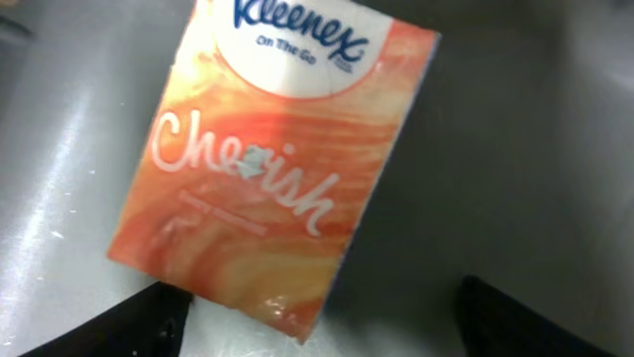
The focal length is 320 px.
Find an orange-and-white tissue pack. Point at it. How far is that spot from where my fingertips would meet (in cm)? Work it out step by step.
Where the fingertips would meet: at (316, 292), depth ≈ 9.5 cm
Orange-and-white tissue pack: at (295, 75), depth ≈ 6.7 cm
Ahead = object depth - fingertip depth = 6.7 - 9.5 = -2.8 cm
Right of the fingertips ≈ -0.4 cm
Down from the fingertips ≈ -5.5 cm
Straight-line distance = √(ahead² + right² + down²) = √((-2.8)² + (-0.4)² + (-5.5)²) = 6.2 cm
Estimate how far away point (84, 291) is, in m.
0.095
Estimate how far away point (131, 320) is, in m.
0.070
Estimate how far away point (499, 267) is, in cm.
9.2
